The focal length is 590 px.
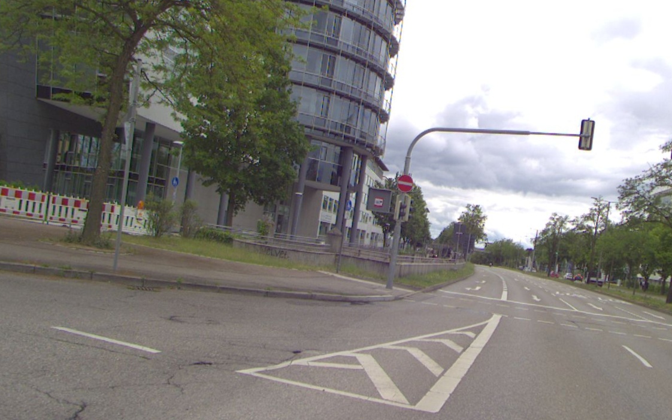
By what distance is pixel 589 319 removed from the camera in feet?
62.4

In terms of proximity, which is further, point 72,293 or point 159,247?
point 159,247

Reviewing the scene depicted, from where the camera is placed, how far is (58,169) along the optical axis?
49.6 m

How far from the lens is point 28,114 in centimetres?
3538

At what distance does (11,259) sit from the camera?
12.3 m

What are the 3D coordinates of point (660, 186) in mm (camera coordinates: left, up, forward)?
(-22489, 1682, 38422)

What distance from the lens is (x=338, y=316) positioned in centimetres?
1186

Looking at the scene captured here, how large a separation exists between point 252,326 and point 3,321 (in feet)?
10.5

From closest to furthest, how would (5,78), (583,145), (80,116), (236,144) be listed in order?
(583,145)
(236,144)
(5,78)
(80,116)

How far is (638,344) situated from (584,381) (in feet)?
22.4

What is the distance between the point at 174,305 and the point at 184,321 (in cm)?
157

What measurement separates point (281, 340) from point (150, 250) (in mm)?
10490

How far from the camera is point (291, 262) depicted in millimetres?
21653

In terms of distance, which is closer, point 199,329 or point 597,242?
point 199,329

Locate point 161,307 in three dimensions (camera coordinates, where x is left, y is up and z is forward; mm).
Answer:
(2775, -1542, 9998)

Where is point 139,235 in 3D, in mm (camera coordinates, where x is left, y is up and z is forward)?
(7312, -976, 23812)

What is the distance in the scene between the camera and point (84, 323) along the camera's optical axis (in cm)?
774

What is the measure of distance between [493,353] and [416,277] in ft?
58.0

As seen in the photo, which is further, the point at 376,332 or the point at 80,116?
the point at 80,116

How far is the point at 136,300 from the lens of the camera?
1041cm

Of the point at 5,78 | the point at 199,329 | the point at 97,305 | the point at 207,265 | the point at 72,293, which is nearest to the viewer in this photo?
the point at 199,329

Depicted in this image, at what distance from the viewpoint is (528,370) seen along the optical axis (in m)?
8.13

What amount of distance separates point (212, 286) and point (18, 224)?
33.4 feet
